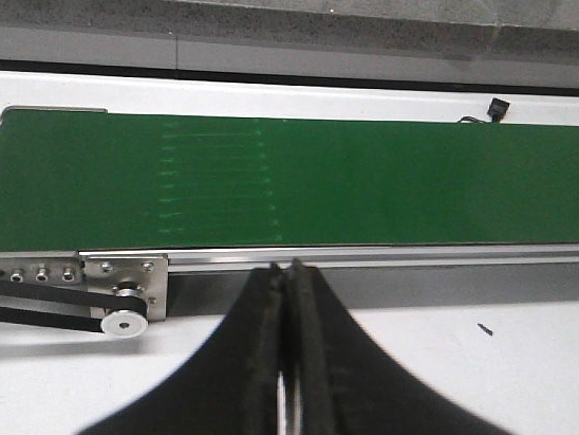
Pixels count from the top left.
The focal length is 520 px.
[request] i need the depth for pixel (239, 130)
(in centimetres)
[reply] 43.8 centimetres.
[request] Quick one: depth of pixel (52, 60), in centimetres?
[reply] 57.9 centimetres.
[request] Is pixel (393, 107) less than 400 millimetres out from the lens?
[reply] Nope.
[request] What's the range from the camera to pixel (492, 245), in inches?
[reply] 15.1 inches.
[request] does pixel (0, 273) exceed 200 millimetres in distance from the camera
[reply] Yep.
